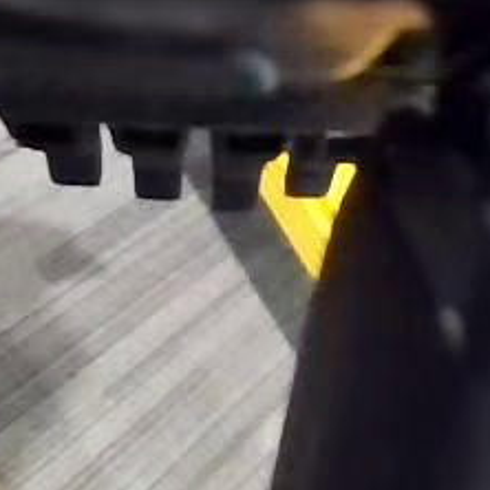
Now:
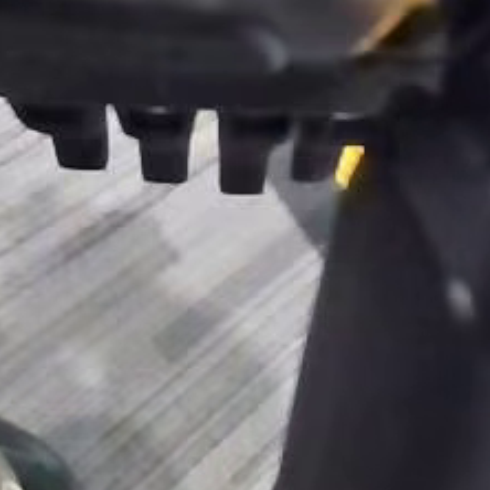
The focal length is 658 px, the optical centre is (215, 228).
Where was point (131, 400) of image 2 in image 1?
[9, 316]
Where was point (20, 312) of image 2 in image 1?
out of view
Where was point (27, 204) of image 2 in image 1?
out of view
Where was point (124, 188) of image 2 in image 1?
hidden
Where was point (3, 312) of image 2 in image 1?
out of view
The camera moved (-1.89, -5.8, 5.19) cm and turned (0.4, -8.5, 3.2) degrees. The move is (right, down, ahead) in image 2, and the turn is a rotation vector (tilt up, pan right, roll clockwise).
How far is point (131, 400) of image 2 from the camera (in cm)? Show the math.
In image 1: (9, 316)
Lens distortion: small
With the camera's turn undone = (9, 316) rotated by (-0.4, 8.5, -3.2) degrees = (117, 326)
Disparity in y = 326 - 400 = -74 px
Pixels from centre = 326 - 228 = 98 px
Depth = (focal length · move down - pixels from centre · move ahead) / disparity = (658 · (-5.8) - 98 · 5.19) / (-74) = (-3816.4 - 508.62) / (-74) = -4325.02 / (-74) = 58.4 cm
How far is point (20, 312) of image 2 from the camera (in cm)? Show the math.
In image 1: out of view, so can't triangulate
Estimated depth ≈ 56.6 cm
